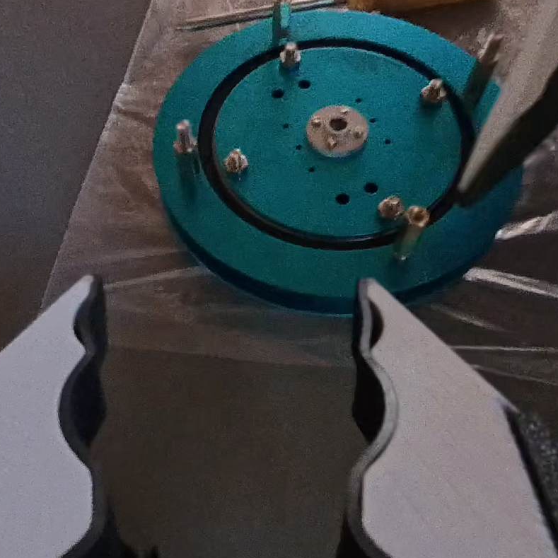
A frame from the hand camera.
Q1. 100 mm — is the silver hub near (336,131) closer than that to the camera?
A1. No

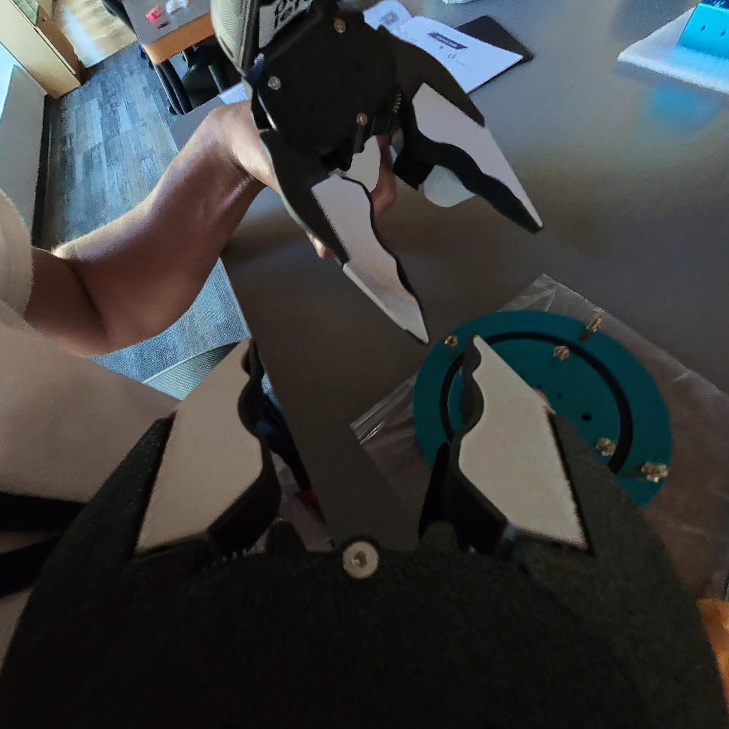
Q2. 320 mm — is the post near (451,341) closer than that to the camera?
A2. Yes

